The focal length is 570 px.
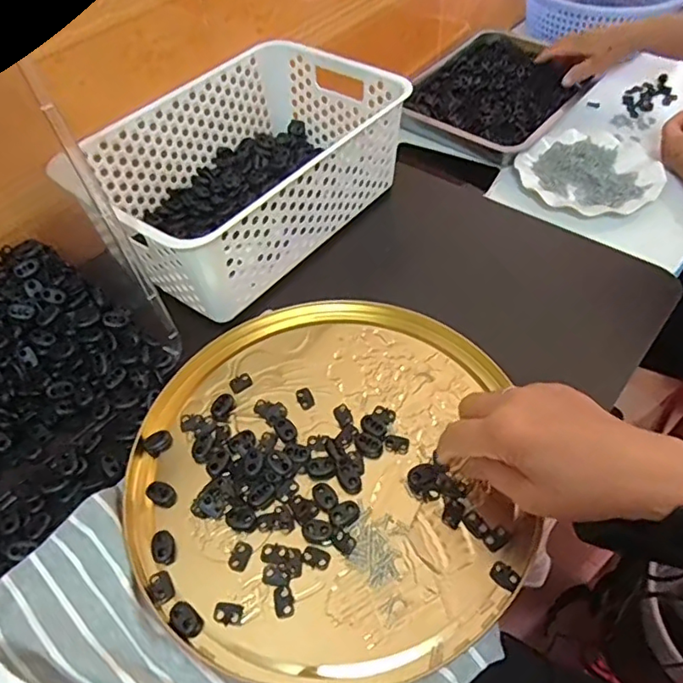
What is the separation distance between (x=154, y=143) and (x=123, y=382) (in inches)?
10.44

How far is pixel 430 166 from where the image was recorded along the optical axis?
2.771ft

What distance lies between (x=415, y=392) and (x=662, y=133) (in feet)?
2.033

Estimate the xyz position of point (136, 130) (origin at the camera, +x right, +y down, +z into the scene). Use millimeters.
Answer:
(-206, -212, 568)

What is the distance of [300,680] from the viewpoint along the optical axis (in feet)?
1.102

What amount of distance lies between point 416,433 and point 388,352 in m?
0.079

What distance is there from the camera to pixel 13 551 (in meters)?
0.394

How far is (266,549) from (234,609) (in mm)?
42

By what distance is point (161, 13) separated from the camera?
55.2 centimetres

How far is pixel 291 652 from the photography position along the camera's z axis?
1.138 ft

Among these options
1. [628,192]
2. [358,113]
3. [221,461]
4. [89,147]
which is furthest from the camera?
[628,192]

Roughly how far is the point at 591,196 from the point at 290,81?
41.9 cm

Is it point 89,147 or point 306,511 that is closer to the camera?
point 306,511

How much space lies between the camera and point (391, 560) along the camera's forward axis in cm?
37.7

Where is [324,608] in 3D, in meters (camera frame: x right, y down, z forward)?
(-0.011, 0.171, 0.363)

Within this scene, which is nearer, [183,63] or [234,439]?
[234,439]

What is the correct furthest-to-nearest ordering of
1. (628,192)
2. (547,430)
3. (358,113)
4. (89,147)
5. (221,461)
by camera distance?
(628,192), (358,113), (89,147), (221,461), (547,430)

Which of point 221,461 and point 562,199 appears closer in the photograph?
point 221,461

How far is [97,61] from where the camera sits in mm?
531

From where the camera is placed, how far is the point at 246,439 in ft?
1.429

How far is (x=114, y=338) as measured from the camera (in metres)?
0.480

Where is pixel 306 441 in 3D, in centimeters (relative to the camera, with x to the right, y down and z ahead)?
(-2.7, 7.7, 43.6)

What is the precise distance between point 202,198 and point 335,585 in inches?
16.55
